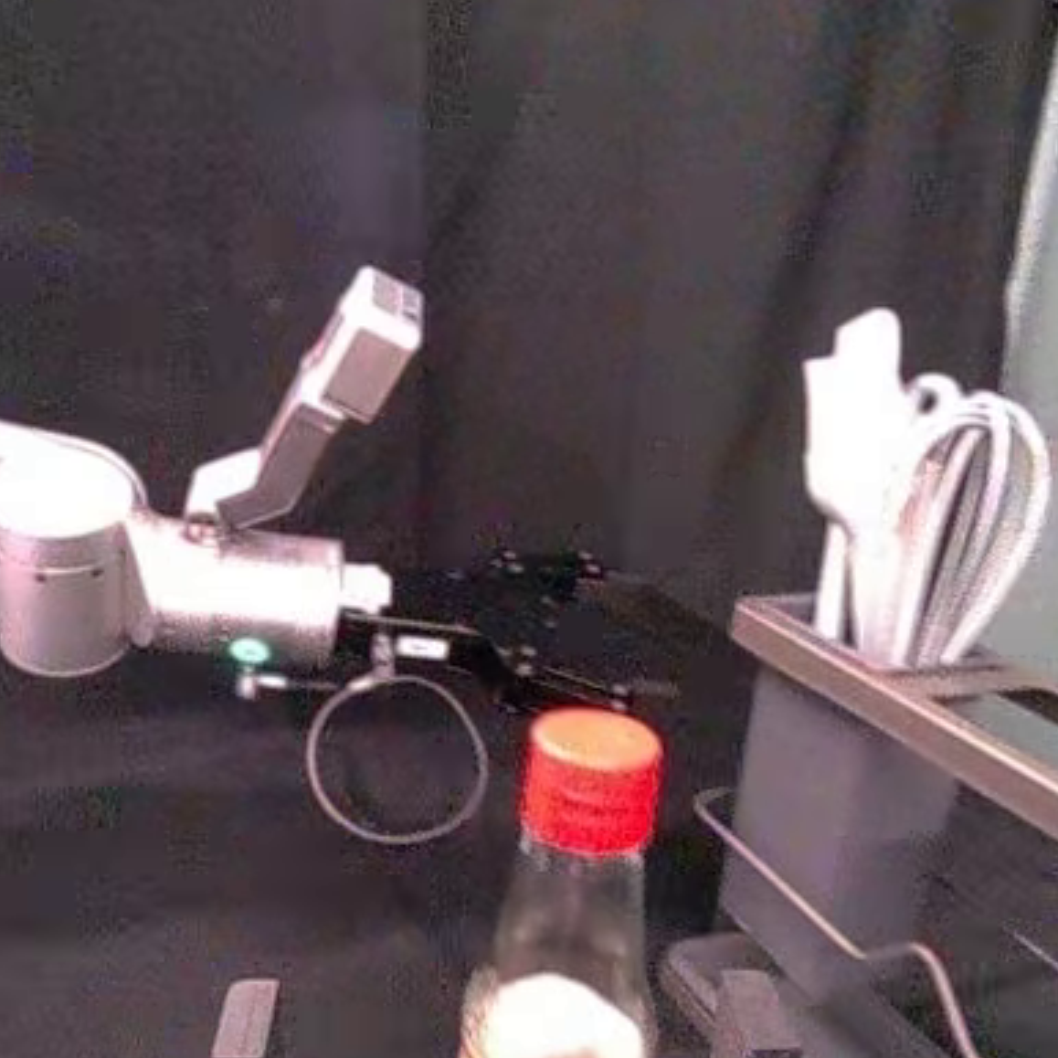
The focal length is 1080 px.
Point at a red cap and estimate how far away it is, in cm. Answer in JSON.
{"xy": [587, 801], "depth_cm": 23.2}
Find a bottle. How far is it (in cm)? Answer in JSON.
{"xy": [557, 1015], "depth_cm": 24.2}
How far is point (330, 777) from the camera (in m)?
0.56
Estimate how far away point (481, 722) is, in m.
0.62
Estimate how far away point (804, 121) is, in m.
0.85
